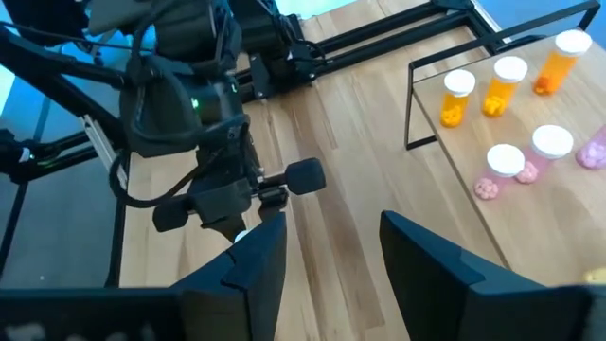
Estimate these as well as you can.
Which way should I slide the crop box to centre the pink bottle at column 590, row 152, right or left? right
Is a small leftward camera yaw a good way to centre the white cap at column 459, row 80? no
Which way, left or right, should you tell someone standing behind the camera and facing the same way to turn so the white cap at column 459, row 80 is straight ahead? right
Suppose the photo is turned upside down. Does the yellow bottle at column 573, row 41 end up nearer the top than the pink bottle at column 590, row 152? no
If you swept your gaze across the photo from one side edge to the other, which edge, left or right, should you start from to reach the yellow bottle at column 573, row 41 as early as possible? right
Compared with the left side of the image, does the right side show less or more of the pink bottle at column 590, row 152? more
